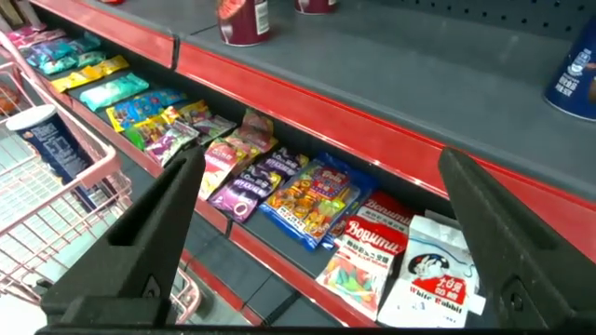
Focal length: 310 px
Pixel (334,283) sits 58.7 cm from the camera.
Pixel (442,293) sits 55.3 cm from the camera.
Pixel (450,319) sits 53.3 cm from the camera.
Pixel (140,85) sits 113.8 cm from the camera.
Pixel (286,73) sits 32.9 cm from the camera.
